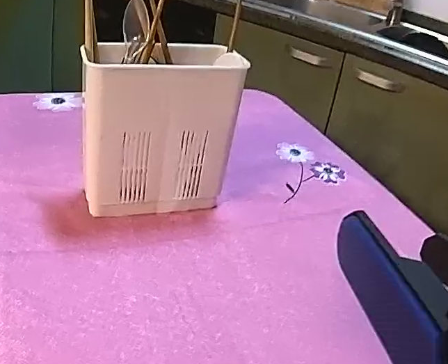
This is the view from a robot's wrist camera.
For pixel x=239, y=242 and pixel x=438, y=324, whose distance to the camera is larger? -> pixel x=239, y=242
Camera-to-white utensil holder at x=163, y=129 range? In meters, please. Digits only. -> 0.371
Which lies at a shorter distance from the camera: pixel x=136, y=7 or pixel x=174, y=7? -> pixel x=136, y=7
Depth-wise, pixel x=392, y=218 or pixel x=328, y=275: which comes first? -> pixel x=328, y=275
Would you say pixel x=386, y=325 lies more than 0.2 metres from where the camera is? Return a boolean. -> False
